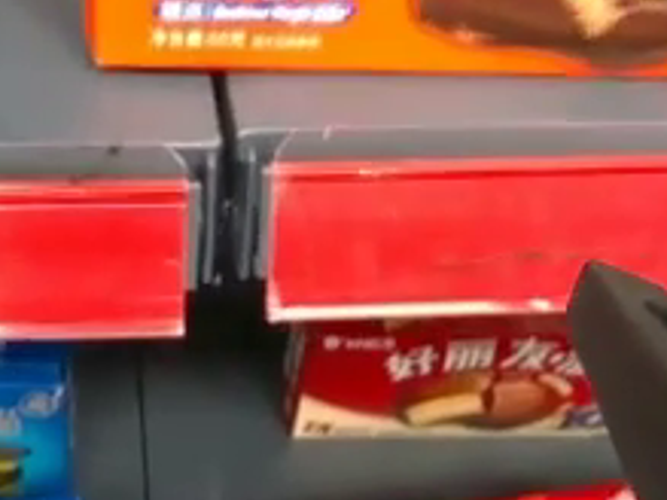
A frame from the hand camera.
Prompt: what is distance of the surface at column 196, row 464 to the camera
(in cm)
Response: 63.4 cm.

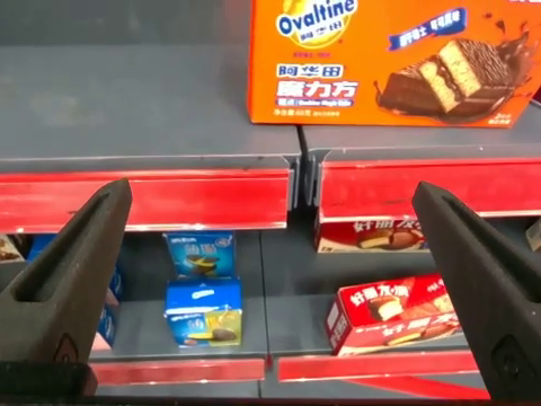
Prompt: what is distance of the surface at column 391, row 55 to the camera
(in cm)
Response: 20.9 cm.

